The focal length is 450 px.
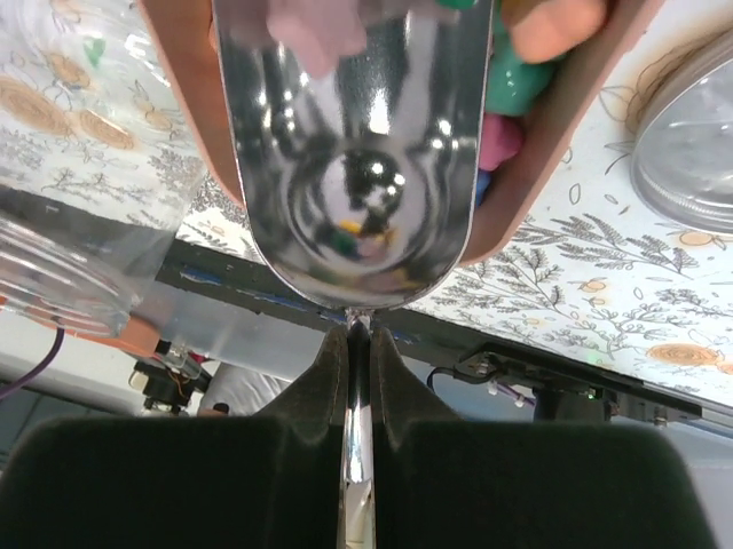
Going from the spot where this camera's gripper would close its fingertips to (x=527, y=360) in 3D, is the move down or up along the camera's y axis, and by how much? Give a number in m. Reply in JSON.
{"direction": "down", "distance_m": 0.049}

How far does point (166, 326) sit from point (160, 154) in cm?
49.5

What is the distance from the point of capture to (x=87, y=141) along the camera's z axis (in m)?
0.24

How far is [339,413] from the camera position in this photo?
78 millimetres

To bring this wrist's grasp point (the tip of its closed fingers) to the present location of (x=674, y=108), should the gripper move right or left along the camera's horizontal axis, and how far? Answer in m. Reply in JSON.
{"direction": "right", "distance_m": 0.091}

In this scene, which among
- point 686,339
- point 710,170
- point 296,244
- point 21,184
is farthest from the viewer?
point 21,184

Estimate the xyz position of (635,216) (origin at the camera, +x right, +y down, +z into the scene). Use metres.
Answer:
(0.110, -0.026, 0.182)

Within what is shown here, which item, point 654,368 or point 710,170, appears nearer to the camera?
point 710,170

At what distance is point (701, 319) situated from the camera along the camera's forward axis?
242 mm

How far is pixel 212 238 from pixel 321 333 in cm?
18.7

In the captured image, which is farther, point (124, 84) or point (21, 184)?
point (21, 184)

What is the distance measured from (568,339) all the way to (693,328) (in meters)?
0.08

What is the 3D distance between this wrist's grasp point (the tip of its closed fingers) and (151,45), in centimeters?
13.4

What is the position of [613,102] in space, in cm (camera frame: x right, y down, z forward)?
(7.6, -5.5, 13.7)

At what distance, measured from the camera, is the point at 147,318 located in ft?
2.15

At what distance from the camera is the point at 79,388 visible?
2090mm

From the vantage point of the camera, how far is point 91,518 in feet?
0.10

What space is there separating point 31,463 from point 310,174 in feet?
0.27

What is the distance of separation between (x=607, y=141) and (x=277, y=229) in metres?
0.12

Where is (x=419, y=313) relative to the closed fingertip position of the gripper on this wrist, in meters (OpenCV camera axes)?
(0.042, 0.007, 0.198)

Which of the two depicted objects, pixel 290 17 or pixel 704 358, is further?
pixel 704 358

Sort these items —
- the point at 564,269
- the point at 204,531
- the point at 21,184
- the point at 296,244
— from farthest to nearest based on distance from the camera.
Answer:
the point at 21,184, the point at 564,269, the point at 296,244, the point at 204,531

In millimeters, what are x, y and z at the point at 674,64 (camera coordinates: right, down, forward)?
(84, -59, 122)

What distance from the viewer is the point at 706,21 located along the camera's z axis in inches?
4.35

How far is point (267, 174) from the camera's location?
0.10m

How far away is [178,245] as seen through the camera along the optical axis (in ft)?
1.16

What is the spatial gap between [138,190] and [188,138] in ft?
0.29
